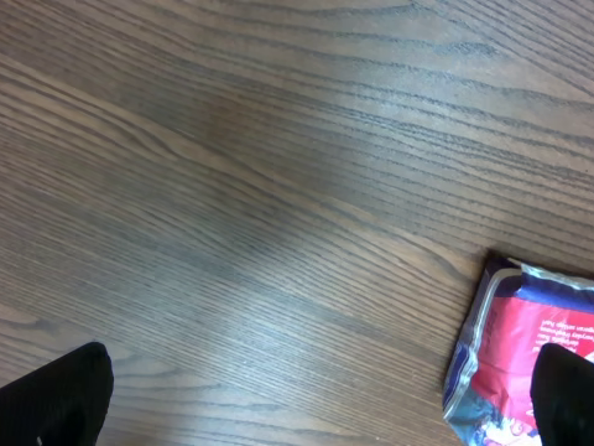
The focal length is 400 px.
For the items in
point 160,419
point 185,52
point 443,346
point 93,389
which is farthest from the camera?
point 160,419

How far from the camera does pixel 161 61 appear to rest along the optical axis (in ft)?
0.771

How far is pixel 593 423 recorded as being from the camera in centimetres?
6.7

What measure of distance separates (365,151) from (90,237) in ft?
0.614

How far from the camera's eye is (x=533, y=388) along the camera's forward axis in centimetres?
8.5

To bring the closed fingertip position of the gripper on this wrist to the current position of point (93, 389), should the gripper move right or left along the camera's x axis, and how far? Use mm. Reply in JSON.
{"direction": "left", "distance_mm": 48}

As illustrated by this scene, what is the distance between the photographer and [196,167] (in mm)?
253

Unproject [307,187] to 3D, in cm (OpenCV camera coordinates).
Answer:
(0.7, -2.2, 25.5)

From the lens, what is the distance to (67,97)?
0.796 ft

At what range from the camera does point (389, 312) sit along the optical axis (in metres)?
0.281

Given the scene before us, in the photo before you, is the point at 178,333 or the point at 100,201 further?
the point at 178,333

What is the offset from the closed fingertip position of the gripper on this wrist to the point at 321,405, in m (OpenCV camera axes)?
(0.016, 0.106, 0.212)

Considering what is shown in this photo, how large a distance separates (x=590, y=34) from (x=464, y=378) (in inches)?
8.78

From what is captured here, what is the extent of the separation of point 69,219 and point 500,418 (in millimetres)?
300

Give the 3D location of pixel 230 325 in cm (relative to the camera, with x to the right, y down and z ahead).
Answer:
(-4.7, 7.2, 28.7)

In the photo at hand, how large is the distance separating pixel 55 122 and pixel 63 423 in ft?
0.712

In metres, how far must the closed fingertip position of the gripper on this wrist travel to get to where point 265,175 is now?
0.172

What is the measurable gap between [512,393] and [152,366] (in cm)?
24.4

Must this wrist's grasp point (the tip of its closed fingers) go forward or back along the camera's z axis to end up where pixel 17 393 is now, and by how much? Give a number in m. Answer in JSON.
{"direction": "back", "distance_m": 0.024}

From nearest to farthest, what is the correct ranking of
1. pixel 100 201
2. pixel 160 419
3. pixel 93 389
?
pixel 93 389
pixel 100 201
pixel 160 419

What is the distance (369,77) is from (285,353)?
197mm

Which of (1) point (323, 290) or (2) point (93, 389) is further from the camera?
(1) point (323, 290)

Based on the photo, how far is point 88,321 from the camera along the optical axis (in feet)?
0.948

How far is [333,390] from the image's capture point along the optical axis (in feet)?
0.992

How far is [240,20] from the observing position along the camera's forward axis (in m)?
0.227

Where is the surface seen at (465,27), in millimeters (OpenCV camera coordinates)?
(97, -111, 224)

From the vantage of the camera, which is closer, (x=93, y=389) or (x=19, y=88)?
(x=93, y=389)
